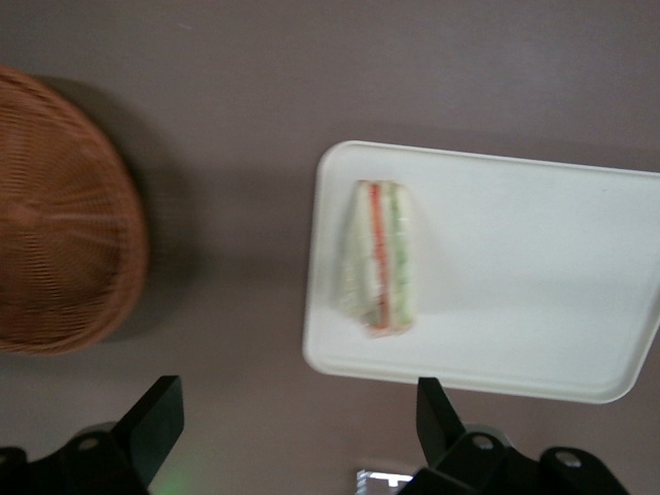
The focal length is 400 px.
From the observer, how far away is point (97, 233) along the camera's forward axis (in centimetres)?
41.9

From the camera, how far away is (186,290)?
45.5 cm

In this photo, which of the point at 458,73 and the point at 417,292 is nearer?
the point at 458,73

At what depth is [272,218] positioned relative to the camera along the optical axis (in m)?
0.42

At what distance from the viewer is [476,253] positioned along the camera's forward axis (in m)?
0.42

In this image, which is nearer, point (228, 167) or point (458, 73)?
point (458, 73)

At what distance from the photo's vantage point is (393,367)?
1.548 ft

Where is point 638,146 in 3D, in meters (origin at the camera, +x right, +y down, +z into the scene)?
(0.289, -0.100, 0.376)

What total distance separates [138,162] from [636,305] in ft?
1.79

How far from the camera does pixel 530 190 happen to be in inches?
15.51

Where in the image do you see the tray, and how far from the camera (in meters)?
(516, 268), 0.422 meters

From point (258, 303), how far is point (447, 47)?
32.2 centimetres

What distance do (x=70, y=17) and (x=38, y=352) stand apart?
338mm

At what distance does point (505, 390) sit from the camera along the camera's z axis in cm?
47.3

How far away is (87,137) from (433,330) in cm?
39.4

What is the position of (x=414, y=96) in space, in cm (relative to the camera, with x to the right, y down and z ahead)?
(7.6, -14.7, 37.4)

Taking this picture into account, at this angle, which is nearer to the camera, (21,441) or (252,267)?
(252,267)

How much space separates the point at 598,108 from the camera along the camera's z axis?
36.7 centimetres
